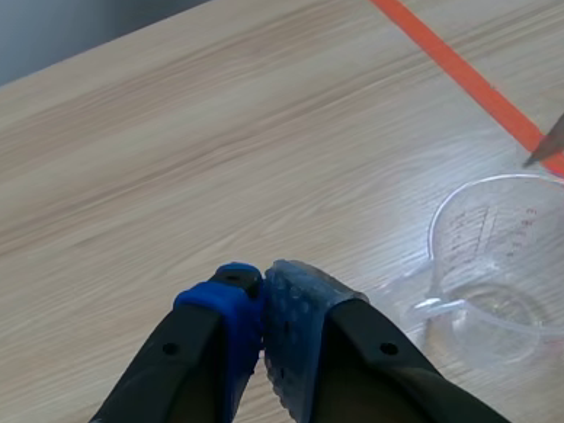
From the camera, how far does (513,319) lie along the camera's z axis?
0.36 metres

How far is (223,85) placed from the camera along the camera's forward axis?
0.54 meters

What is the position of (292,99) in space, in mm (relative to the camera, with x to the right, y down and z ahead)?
(8, -97, 515)

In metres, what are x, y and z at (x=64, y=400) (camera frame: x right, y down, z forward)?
(-0.144, 0.126, 0.358)

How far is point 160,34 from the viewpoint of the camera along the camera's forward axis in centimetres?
60.5

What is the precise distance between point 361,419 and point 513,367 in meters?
0.30

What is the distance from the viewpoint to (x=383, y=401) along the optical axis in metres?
0.07

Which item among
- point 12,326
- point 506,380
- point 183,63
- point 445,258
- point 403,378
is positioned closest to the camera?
point 403,378

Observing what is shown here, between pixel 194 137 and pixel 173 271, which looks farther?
pixel 194 137

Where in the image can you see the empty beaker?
[528,265]

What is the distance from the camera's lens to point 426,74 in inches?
20.18

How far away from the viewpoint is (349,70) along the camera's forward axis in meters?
0.53

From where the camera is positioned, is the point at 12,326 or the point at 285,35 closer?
the point at 12,326

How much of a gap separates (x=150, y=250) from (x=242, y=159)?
110mm

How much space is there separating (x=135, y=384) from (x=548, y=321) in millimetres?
346

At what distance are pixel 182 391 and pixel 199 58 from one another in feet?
1.76

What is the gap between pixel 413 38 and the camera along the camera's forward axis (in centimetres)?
54.6

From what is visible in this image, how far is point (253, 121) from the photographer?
0.50 metres
